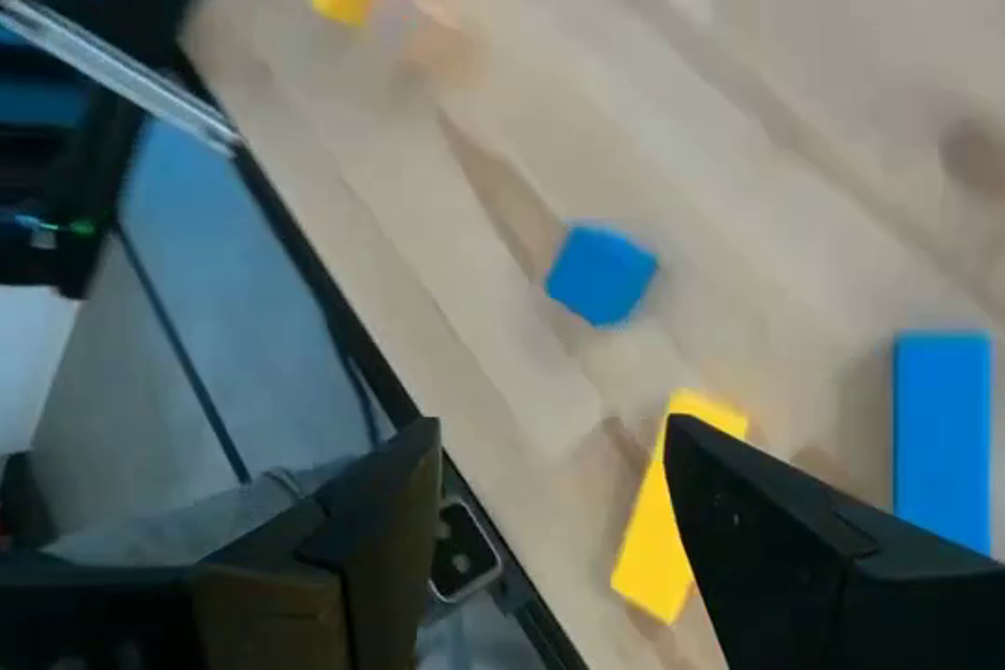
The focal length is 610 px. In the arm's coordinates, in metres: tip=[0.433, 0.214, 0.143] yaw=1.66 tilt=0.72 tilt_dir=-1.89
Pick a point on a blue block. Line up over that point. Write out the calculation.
Blue block: at (940, 360)
Spot straight below the gripper: (782, 356)
Offset right in the image ≈ 0.049 m
Offset up in the image ≈ 0.004 m
Image right, in the arm's axes = (cos(yaw), sin(yaw)) = (cos(1.66), sin(1.66)) = (-0.089, 0.996)
Image up, in the arm's axes = (-sin(yaw), cos(yaw)) = (-0.996, -0.089)
Move = offset right × image right + offset up × image up = 0.049 × (-0.089, 0.996) + 0.004 × (-0.996, -0.089) = (-0.008, 0.048) m
New position = tip + move = (0.433, 0.214) + (-0.008, 0.048) = (0.425, 0.262) m
Length of the move = √((-0.008)² + 0.048²) = 0.049 m
Already lined up (within 0.02 m)? 0.049 ≥ 0.02, so no
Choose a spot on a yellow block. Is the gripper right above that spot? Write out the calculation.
Yellow block: at (650, 576)
Spot straight below the gripper: (782, 356)
Offset right in the image ≈ -0.044 m
Offset up in the image ≈ -0.093 m
Image right, in the arm's axes = (cos(yaw), sin(yaw)) = (cos(1.66), sin(1.66)) = (-0.089, 0.996)
Image up, in the arm's axes = (-sin(yaw), cos(yaw)) = (-0.996, -0.089)
Move = offset right × image right + offset up × image up = -0.044 × (-0.089, 0.996) + (-0.093) × (-0.996, -0.089) = (0.097, -0.036) m
New position = tip + move = (0.433, 0.214) + (0.097, -0.036) = (0.530, 0.178) m
Length of the move = √(0.097² + (-0.036)²) = 0.103 m
Lined up (within 0.02 m)? 0.103 ≥ 0.02, so no
